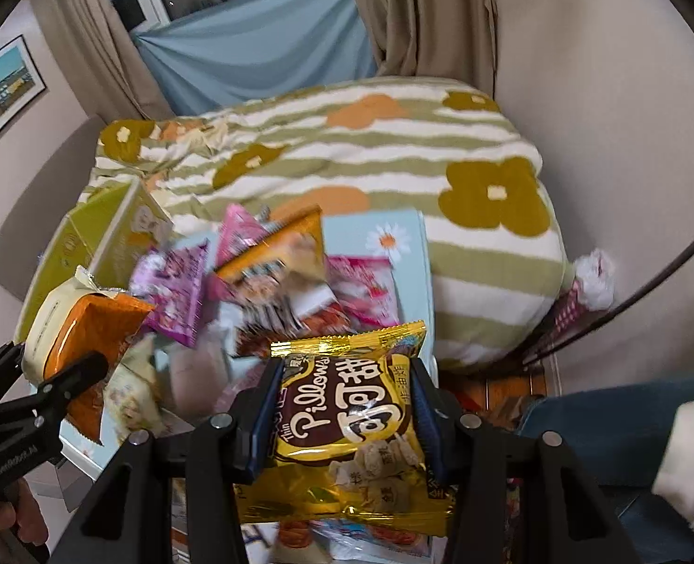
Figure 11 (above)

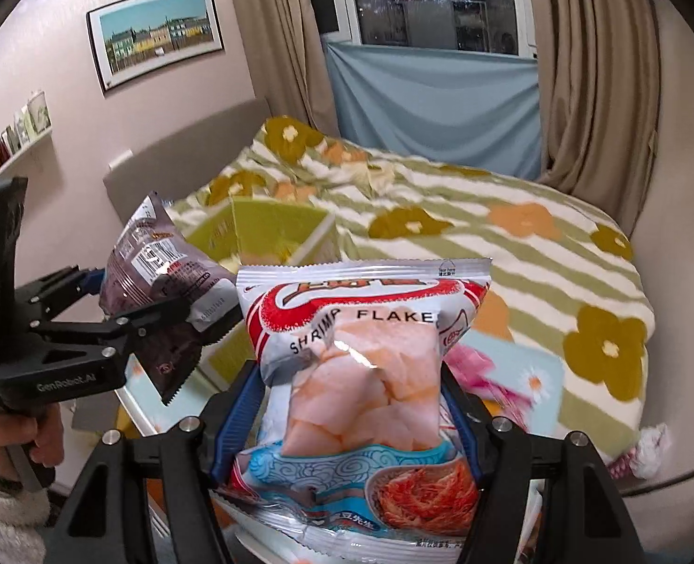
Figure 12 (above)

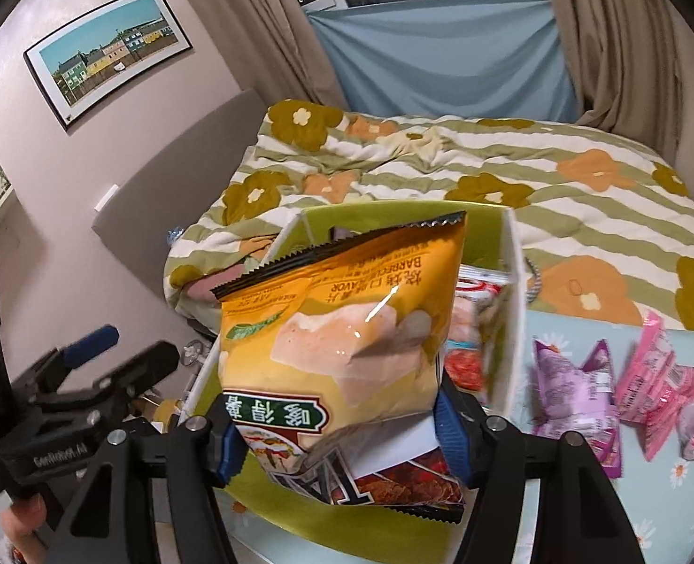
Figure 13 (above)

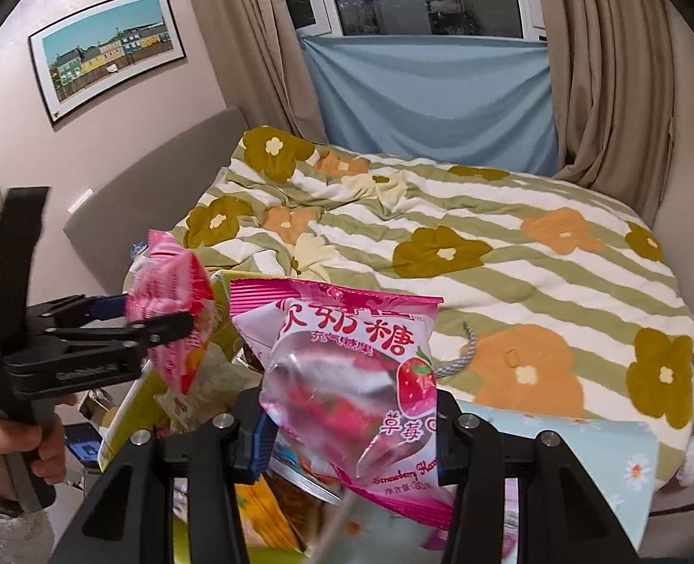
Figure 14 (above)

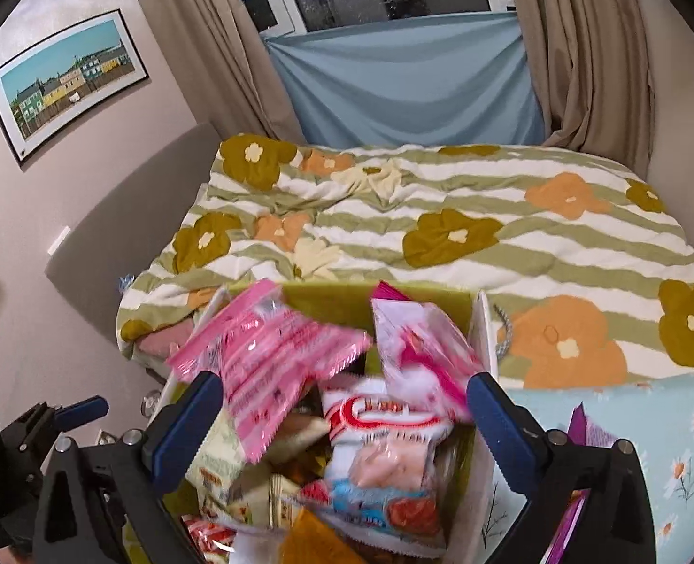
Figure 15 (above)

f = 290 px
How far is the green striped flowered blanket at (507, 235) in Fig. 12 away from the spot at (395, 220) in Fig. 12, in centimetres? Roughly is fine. Just about 37 cm.
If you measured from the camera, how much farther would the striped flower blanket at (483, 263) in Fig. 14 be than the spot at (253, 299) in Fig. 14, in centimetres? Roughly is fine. Around 54 cm, I think.
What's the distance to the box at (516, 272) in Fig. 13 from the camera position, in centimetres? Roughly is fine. The depth is 20 cm.
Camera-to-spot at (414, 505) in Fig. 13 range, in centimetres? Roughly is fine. The depth is 8 cm.
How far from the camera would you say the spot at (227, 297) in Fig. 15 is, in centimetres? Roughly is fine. Close to 28 cm.
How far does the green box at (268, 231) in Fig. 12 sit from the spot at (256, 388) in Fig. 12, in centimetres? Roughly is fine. About 47 cm apart.
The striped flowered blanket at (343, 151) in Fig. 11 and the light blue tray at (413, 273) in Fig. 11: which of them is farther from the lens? The striped flowered blanket, I'd say.
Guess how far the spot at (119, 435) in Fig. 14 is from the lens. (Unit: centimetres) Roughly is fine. It's roughly 22 cm from the lens.
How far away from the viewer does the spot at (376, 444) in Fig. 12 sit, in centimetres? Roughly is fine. Roughly 7 cm from the viewpoint.
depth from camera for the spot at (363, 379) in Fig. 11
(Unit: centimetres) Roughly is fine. Maybe 10 cm.
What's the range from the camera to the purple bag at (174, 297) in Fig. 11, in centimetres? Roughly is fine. Depth: 27 cm.
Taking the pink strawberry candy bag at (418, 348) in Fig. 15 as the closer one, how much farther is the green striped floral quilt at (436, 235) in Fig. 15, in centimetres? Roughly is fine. Roughly 52 cm farther from the camera.
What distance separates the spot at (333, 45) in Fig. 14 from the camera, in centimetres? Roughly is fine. About 105 cm.
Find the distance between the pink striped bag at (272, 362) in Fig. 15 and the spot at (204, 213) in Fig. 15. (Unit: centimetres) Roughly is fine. ~100 cm
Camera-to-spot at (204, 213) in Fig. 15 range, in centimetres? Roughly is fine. That's 98 cm.
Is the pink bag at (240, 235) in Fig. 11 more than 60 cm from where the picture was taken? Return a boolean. false
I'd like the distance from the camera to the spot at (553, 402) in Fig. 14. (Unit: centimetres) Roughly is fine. That's 40 cm.
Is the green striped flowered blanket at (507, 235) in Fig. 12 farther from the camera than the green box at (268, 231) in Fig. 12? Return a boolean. true
